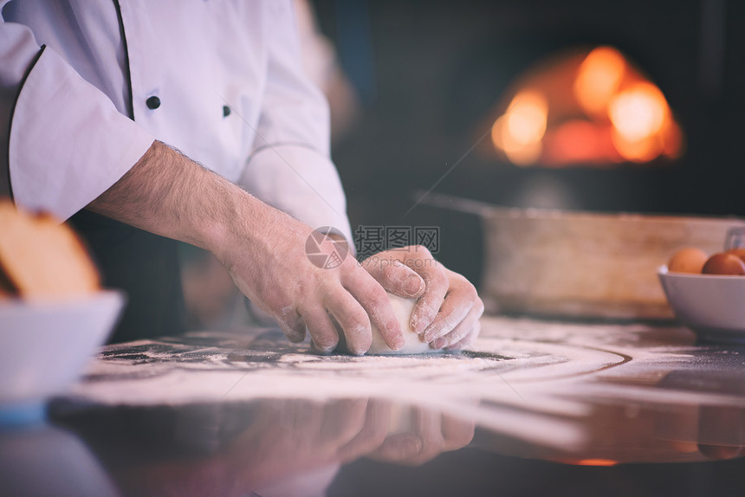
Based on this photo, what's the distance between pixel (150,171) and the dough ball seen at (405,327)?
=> 25.6 centimetres
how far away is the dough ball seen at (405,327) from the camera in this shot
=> 70.6 centimetres
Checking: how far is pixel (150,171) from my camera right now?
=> 66.0 centimetres
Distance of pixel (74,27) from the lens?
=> 76.8 centimetres
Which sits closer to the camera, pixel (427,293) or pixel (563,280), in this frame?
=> pixel (427,293)
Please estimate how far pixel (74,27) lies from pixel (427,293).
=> 42.5 centimetres
